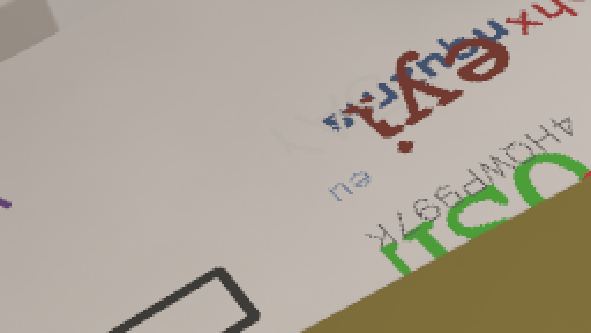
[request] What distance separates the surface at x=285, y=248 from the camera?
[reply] The distance between the lens and the surface at x=285, y=248 is 29.7 centimeters.
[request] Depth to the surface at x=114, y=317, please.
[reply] Along the camera's viewing axis, the surface at x=114, y=317 is 29.0 centimeters out.
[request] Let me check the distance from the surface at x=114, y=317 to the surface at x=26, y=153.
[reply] The vector from the surface at x=114, y=317 to the surface at x=26, y=153 has a length of 7.6 centimeters.
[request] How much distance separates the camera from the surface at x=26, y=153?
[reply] The surface at x=26, y=153 is at a depth of 33.9 centimeters.
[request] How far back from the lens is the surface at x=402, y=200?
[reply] The camera depth at the surface at x=402, y=200 is 30.3 centimeters.
